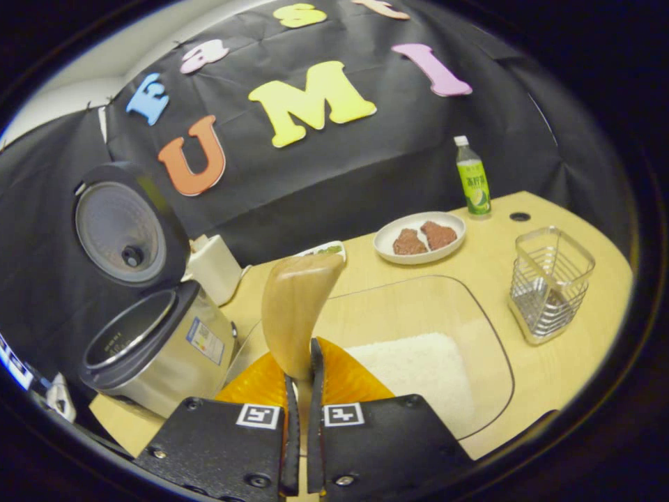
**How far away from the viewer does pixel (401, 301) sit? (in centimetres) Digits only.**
32.1

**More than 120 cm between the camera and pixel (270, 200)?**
no

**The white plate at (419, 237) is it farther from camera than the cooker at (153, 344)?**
yes

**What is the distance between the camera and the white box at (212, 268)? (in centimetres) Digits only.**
46.6

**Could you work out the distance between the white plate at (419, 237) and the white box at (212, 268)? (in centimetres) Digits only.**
47.8

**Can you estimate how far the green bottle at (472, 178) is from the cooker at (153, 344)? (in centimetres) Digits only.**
61.2

